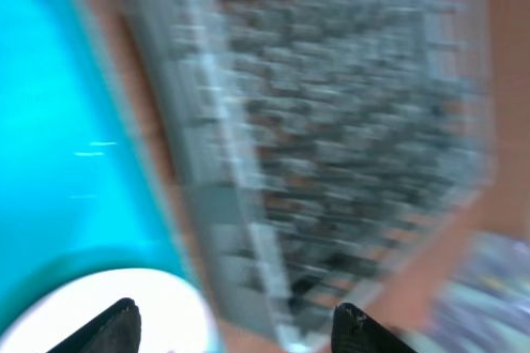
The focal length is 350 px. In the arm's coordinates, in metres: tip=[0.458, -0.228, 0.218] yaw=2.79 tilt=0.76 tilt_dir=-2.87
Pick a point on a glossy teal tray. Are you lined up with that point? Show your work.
Glossy teal tray: at (28, 213)
Going straight down, the gripper lands at: (63, 225)
Gap right in the image ≈ -0.023 m
Gap up in the image ≈ 0.011 m
Image right, in the arm's axes = (cos(yaw), sin(yaw)) = (cos(2.79), sin(2.79)) = (-0.939, 0.344)
Image up, in the arm's axes = (-sin(yaw), cos(yaw)) = (-0.344, -0.939)
Move = gap right × image right + gap up × image up = -0.023 × (-0.939, 0.344) + 0.011 × (-0.344, -0.939) = (0.018, -0.018) m
New position = tip + move = (0.458, -0.228) + (0.018, -0.018) = (0.476, -0.246) m
Distance to move = √(0.018² + (-0.018)²) = 0.025 m
Lined up (within 0.02 m)? 0.025 ≥ 0.02, so no
